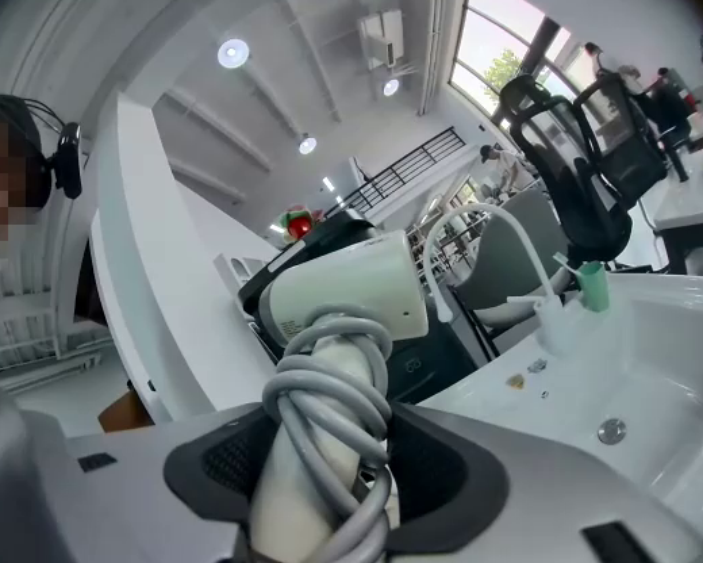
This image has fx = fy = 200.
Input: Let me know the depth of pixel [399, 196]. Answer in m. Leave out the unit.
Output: 5.68
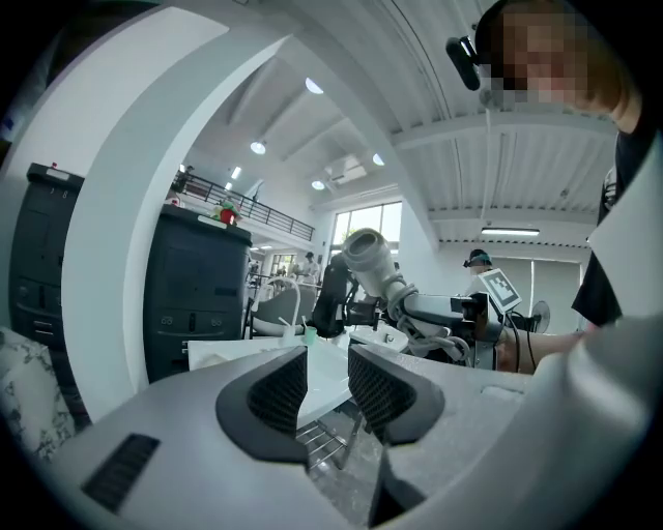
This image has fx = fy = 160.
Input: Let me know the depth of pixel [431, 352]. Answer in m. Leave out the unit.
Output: 0.18
